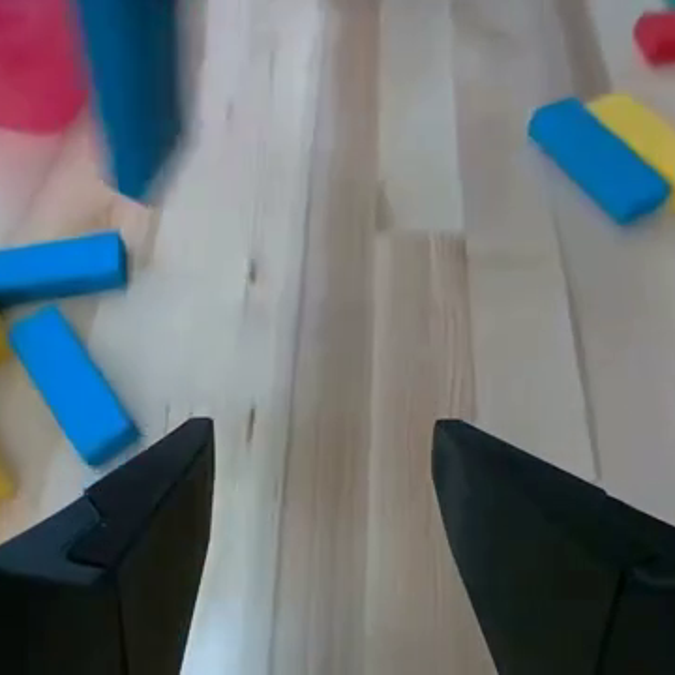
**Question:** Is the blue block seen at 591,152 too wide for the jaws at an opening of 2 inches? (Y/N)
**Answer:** N

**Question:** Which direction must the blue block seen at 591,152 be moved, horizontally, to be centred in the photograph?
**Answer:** Left

